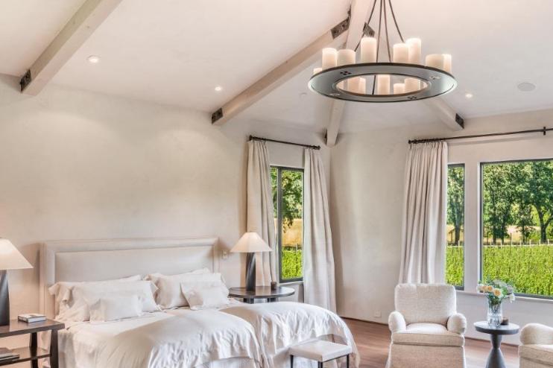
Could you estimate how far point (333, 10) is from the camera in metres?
5.31

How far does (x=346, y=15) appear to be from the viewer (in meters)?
5.50

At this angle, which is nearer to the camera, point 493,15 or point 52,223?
point 493,15

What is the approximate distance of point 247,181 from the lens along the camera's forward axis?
24.6 feet

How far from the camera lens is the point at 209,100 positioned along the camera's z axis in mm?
6976

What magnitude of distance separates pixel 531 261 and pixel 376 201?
7.65 feet

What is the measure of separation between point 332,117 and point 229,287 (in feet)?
8.76

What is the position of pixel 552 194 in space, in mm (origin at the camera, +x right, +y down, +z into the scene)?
(3339, 135, 6630)

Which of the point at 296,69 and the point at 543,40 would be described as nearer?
the point at 543,40

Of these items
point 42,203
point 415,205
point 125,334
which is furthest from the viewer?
point 415,205

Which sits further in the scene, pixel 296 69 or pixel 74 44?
pixel 296 69

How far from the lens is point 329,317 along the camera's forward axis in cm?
543

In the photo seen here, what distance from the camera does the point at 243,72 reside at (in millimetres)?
6365

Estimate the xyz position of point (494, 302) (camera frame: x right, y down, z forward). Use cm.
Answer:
(214, 117, 547)

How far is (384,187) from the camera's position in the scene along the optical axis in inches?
321

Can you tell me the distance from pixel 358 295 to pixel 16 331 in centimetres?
483

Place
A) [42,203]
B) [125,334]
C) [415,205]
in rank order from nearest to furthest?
[125,334]
[42,203]
[415,205]

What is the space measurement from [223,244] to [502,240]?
3.53 metres

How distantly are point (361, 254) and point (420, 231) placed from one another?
1.21 metres

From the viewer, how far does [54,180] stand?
234 inches

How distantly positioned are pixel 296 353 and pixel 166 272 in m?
2.24

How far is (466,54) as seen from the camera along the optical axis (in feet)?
18.8

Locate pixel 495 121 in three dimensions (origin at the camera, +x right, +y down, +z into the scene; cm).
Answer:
(278, -79, 701)
